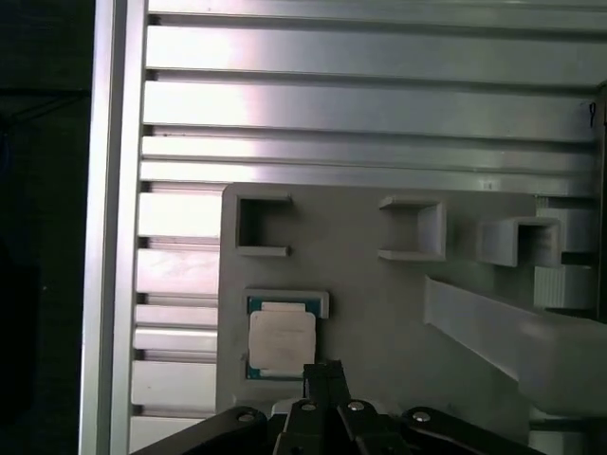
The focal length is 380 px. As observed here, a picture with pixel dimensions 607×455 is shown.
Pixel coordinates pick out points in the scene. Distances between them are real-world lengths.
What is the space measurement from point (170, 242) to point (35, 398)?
1.193 metres

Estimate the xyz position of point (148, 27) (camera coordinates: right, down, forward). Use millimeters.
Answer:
(-110, -147, 267)

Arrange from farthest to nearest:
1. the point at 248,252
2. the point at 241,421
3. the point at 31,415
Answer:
the point at 31,415 → the point at 248,252 → the point at 241,421

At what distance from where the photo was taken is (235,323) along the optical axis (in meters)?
0.258

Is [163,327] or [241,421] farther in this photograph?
[163,327]

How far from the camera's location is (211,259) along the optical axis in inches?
10.47

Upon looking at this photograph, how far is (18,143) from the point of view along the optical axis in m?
1.108

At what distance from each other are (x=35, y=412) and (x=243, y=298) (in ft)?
4.085

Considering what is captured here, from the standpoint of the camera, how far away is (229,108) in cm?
26.7

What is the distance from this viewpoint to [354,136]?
0.267 meters

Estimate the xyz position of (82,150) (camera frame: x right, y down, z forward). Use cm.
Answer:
(-64.9, -24.1, 110.8)

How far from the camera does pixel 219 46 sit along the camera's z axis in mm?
267

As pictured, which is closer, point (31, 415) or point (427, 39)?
point (427, 39)

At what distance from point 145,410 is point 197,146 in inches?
7.61

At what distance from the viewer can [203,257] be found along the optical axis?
0.873 feet

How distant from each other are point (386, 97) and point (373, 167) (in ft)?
0.167

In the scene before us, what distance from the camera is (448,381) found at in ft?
0.849

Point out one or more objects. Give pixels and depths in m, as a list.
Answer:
- chip (281,339): 0.244 m
- square brackets (261,226): 0.259 m
